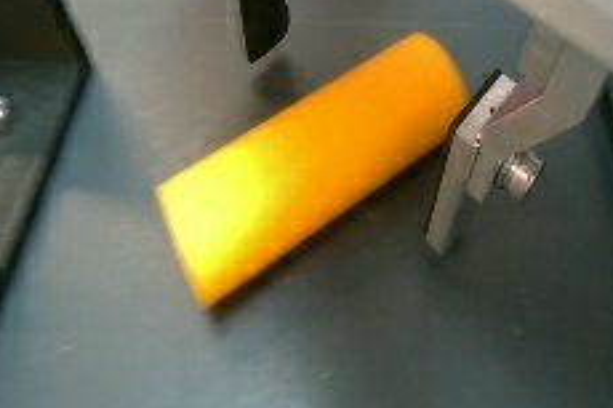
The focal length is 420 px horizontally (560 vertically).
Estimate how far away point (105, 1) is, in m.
0.20
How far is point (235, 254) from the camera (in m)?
0.12
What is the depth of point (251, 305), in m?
0.13
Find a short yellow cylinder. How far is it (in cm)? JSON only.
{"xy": [238, 212], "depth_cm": 11.8}
